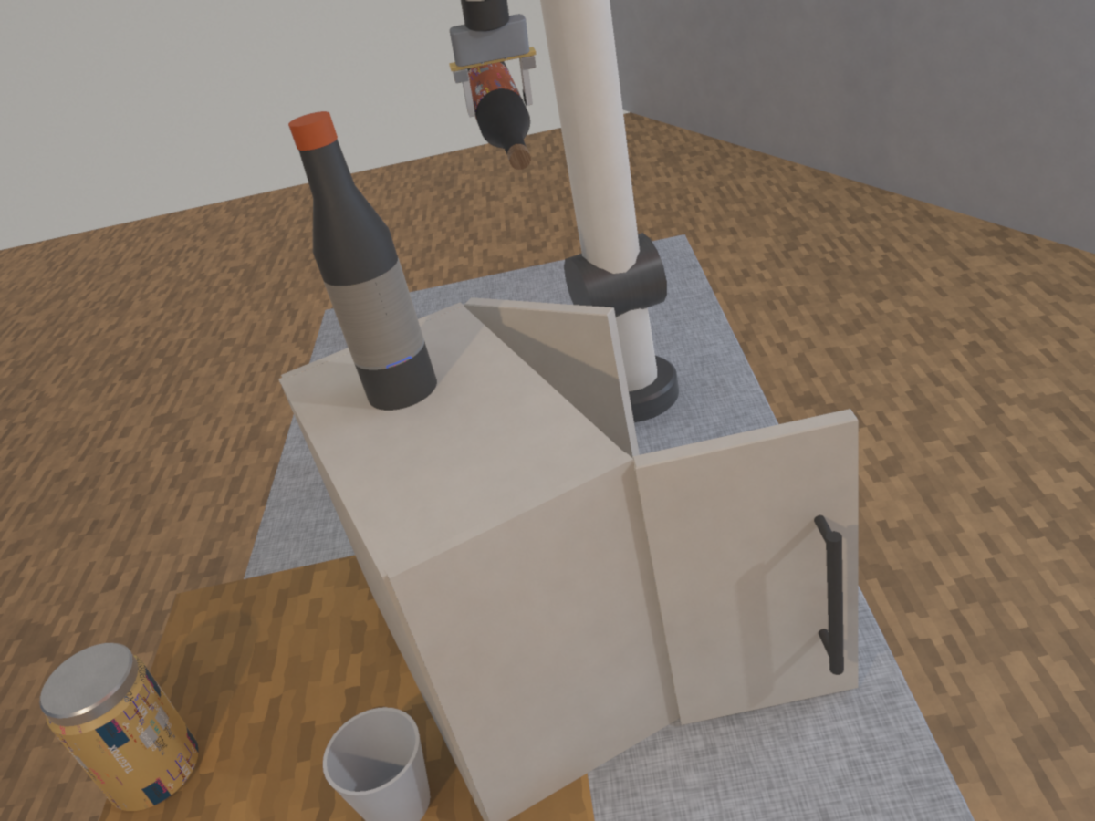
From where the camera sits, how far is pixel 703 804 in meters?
0.709

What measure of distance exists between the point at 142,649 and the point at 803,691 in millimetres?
1969

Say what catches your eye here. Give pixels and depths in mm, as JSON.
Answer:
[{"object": "cup", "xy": [376, 763], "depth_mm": 770}]

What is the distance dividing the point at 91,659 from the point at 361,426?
0.326 metres

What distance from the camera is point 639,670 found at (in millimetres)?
722

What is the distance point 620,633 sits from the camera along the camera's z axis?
69.1cm

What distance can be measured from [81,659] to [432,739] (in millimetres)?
315

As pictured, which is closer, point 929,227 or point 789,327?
point 789,327

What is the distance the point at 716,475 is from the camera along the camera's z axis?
62.0cm

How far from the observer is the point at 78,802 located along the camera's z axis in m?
1.902

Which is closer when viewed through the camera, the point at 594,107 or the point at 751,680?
the point at 751,680

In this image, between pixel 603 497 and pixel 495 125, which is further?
pixel 495 125

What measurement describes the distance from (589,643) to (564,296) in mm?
872

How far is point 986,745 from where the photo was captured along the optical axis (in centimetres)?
161.2

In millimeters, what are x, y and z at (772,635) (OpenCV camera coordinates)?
(180, 180, 716)

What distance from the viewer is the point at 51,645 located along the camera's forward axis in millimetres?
2327

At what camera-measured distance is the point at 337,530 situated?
1.084 meters

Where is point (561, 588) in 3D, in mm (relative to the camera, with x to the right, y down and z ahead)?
(10, 128, 640)
